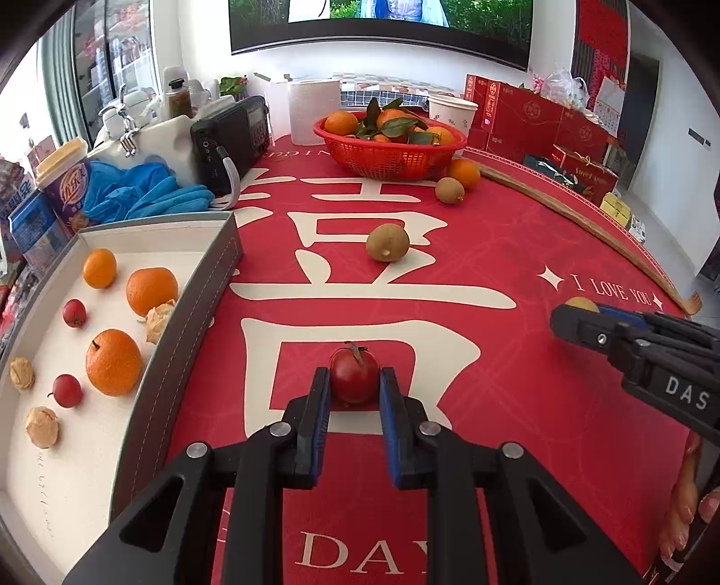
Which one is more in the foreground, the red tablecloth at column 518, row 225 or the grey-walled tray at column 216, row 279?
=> It looks like the grey-walled tray is nearer.
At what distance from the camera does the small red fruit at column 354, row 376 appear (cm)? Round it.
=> The small red fruit at column 354, row 376 sits about 11 cm away.
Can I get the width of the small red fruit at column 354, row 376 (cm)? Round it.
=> I'd estimate 2 cm.
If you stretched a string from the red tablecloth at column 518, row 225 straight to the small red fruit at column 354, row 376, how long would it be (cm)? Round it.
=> That's roughly 22 cm.
